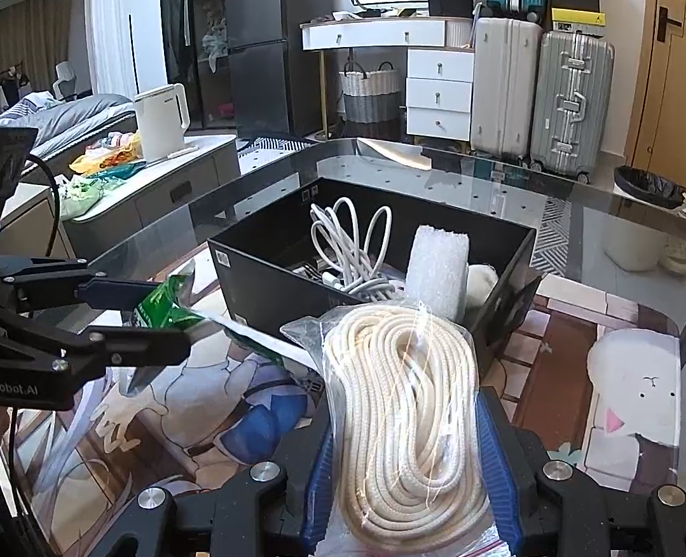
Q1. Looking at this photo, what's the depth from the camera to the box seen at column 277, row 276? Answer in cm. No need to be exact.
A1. It's roughly 21 cm from the lens.

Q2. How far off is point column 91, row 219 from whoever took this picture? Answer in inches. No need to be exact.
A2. Point column 91, row 219 sits about 31 in away.

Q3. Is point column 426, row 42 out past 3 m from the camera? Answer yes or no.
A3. no

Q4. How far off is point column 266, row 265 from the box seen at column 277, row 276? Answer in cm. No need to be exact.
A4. Best guess: 1 cm.

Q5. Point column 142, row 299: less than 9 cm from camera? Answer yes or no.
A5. no

